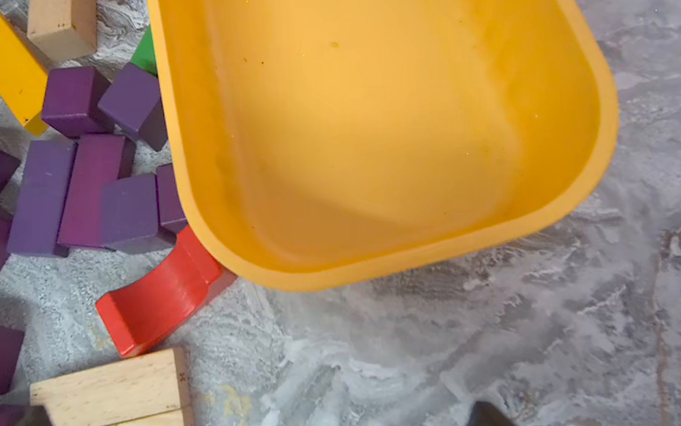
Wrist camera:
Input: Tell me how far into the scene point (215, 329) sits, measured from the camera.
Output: Depth: 0.232 m.
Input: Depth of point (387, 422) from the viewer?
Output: 0.223 m or so.
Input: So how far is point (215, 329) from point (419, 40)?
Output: Somewhere around 0.177 m.
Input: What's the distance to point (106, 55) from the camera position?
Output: The camera is 0.267 m from point (106, 55).
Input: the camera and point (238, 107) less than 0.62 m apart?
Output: yes
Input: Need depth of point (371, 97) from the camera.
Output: Point (371, 97) sits about 0.253 m away.
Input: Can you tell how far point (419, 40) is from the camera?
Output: Close to 0.259 m.
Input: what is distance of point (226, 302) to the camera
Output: The camera is 0.234 m from point (226, 302).
